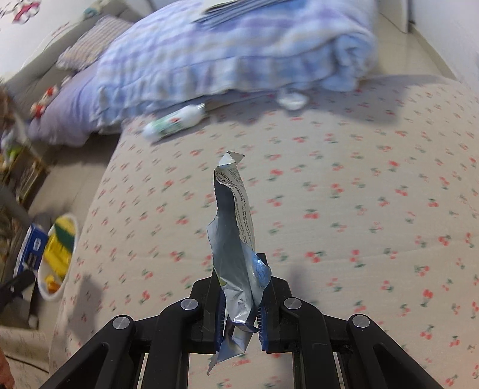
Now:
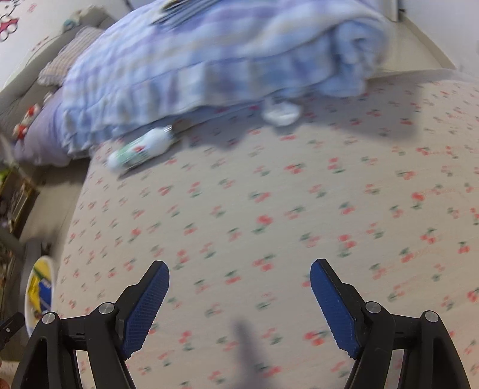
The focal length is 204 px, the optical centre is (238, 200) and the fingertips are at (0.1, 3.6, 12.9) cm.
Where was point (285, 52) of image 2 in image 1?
[298, 55]
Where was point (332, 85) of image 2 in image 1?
[331, 82]
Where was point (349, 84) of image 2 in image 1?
[344, 81]
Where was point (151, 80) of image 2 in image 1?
[191, 66]
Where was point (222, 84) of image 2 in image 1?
[249, 74]
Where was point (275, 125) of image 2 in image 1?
[287, 109]
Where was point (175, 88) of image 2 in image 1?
[211, 74]
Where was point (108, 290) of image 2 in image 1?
[138, 230]
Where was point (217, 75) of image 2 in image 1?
[246, 67]
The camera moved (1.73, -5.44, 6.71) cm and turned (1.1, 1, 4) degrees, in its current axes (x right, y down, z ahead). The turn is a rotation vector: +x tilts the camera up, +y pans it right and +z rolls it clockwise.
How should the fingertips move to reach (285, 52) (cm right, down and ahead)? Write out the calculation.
Match in image 1: (298, 55)
Lens distortion: too large to triangulate
Depth by eye ~ 17.1 cm
Right of the camera ~ 5.0 cm
Down from the camera ~ -15.7 cm
From the fingertips = (right, down, depth) - fingertips = (5.0, -15.7, 17.1) - (0.1, 3.6, 12.9) = (4.9, -19.3, 4.2) cm
If I closed now, would that point be between the fingertips? no
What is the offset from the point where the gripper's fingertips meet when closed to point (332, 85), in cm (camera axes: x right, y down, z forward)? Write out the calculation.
Match in image 1: (331, 82)
Lens distortion: too large to triangulate
Depth by eye ~ 19.7 cm
Right of the camera ~ 11.2 cm
Down from the camera ~ -13.6 cm
From the fingertips = (right, down, depth) - fingertips = (11.2, -13.6, 19.7) - (0.1, 3.6, 12.9) = (11.1, -17.2, 6.8) cm
If I closed now, would that point be between the fingertips? no
